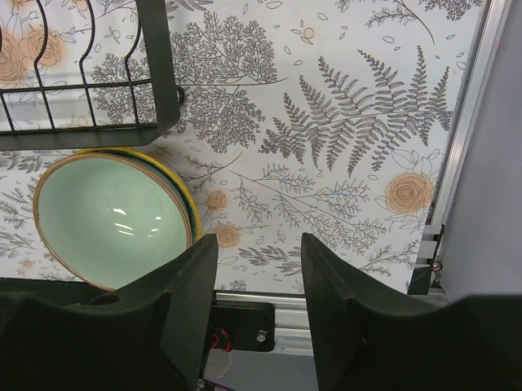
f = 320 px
> For the next grasp on the pale green bowl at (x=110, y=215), shift left or shift right?
left
> Robot, how far forward along the tool axis is the pale green bowl from your fingertips? Answer in inches.
3.1
